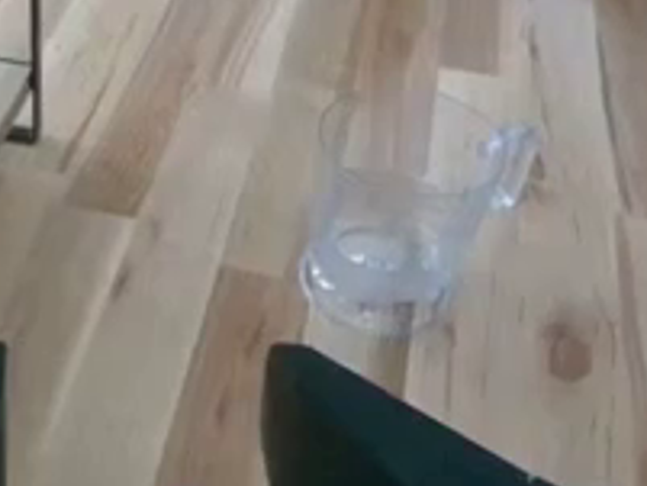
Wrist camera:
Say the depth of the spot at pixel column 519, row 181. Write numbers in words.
fifty-eight centimetres

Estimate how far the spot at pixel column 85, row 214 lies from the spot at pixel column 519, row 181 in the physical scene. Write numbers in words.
twenty-two centimetres

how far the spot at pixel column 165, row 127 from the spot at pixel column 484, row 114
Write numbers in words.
eighteen centimetres

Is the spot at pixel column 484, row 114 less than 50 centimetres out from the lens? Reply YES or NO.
NO

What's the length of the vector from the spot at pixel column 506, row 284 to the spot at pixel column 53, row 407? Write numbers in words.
twenty-two centimetres

